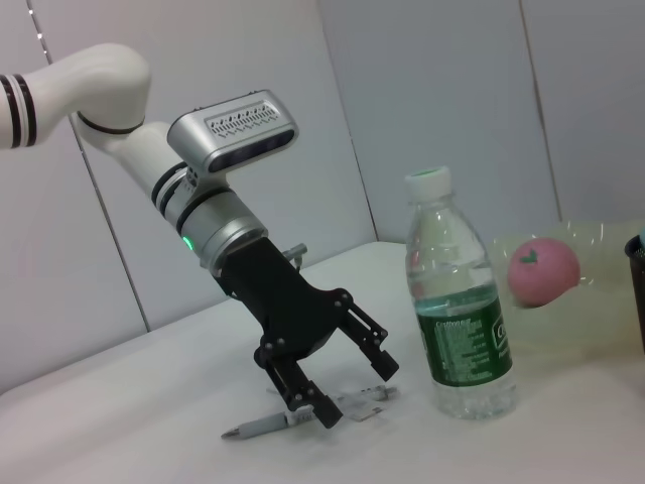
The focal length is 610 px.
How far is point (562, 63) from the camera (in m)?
0.603
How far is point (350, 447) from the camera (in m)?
0.442
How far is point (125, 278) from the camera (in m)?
0.854
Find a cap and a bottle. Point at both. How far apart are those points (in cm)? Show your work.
Cap: at (428, 186), depth ~ 40.4 cm
Bottle: at (450, 282), depth ~ 40.9 cm
Gap across the image ~ 6.6 cm
Depth gap = 40.9 - 40.4 = 0.5 cm
Distance = sqrt(gap across the image**2 + depth gap**2) = sqrt(6.6**2 + 0.5**2) = 6.6 cm
